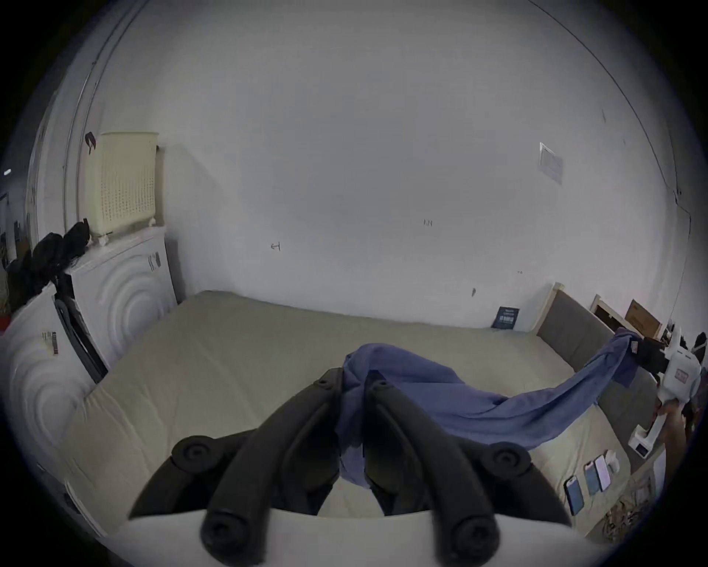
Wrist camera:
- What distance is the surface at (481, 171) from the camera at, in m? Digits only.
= 0.718
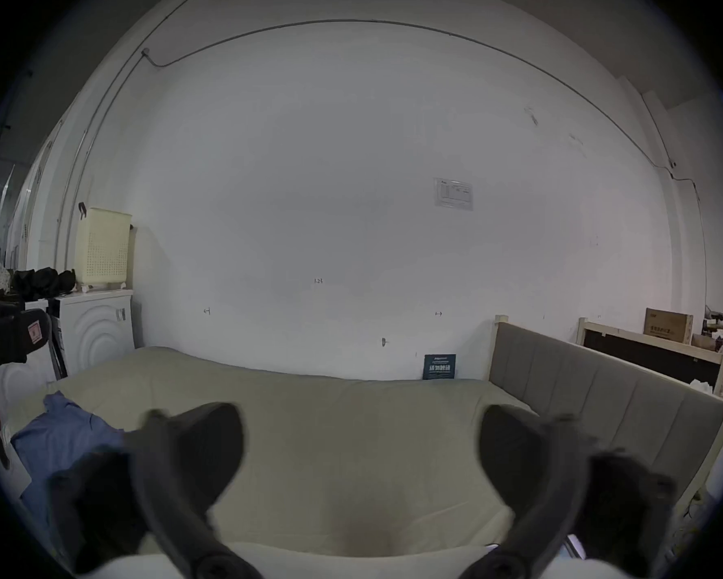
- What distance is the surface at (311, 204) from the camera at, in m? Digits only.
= 1.086
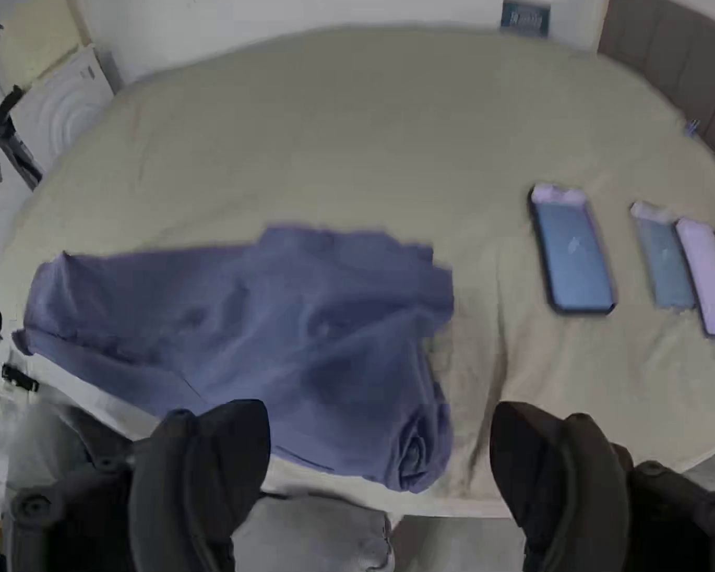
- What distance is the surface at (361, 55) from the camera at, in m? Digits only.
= 0.560
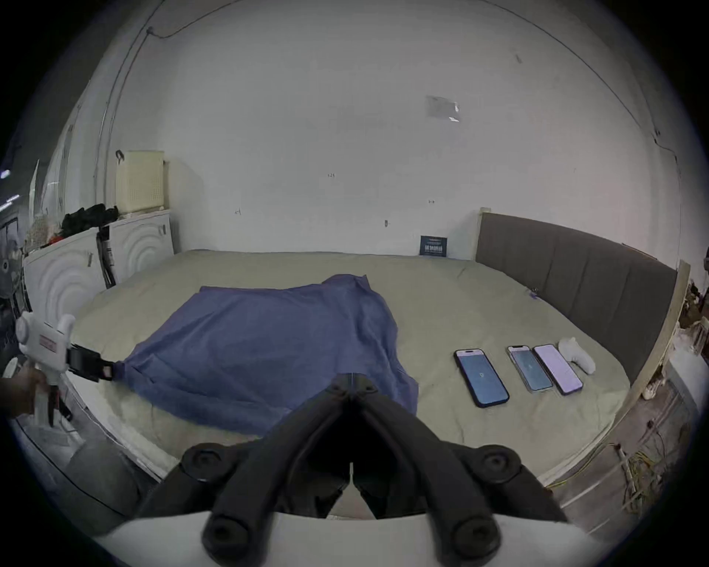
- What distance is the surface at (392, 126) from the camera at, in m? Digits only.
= 0.999
